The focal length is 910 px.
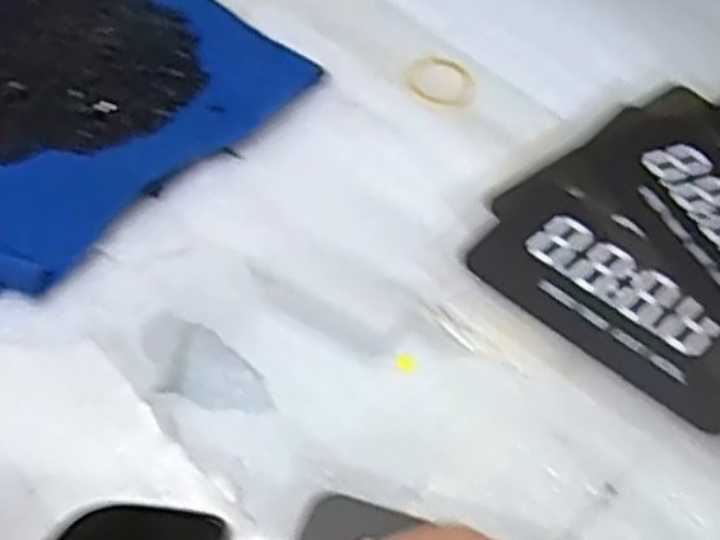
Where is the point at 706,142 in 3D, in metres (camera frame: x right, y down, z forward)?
(0.144, -0.053, 0.370)

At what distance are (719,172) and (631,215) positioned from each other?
4.6 cm

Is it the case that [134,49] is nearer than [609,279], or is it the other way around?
[609,279]

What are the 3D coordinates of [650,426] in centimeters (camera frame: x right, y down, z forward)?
(9.6, 5.2, 29.6)

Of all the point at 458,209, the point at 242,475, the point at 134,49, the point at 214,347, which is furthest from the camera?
the point at 134,49

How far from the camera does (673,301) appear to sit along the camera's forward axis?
1.060 ft

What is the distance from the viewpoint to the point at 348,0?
0.429m

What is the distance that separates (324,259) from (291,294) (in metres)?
0.020

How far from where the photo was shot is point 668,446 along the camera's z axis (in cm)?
29.1

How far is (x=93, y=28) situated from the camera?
388 mm

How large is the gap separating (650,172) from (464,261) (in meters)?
0.091

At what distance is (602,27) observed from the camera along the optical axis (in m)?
0.412

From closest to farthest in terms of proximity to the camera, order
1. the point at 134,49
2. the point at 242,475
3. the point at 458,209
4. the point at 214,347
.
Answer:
the point at 242,475, the point at 214,347, the point at 458,209, the point at 134,49

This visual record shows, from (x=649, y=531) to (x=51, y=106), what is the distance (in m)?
0.277

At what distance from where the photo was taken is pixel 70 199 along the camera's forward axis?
0.347 meters

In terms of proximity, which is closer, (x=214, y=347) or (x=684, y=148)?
(x=214, y=347)

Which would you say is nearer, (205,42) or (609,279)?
(609,279)

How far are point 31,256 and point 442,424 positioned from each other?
0.157 meters

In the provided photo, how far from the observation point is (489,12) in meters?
0.424

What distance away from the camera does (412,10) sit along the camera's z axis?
0.424 metres

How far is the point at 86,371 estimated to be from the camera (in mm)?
298

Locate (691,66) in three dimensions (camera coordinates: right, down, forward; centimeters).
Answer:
(14.8, -9.1, 39.8)

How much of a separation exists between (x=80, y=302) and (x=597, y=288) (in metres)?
0.184
